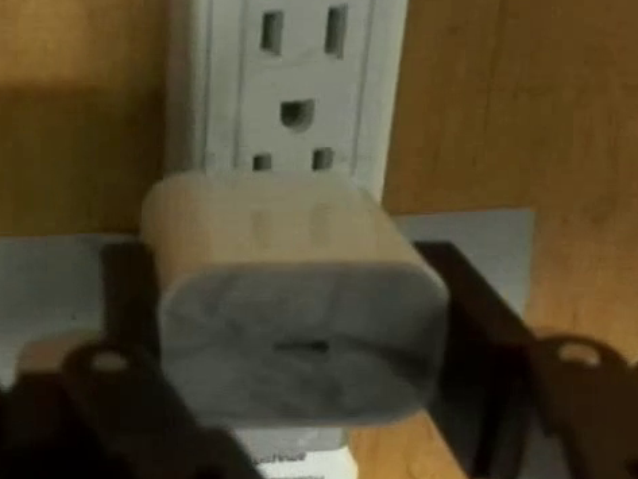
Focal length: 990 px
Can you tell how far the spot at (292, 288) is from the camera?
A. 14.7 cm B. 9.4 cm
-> A.
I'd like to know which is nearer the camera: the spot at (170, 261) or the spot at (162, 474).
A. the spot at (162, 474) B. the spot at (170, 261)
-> A.
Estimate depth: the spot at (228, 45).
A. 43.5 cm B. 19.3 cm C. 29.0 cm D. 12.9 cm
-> B.
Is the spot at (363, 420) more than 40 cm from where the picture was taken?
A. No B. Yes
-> A.
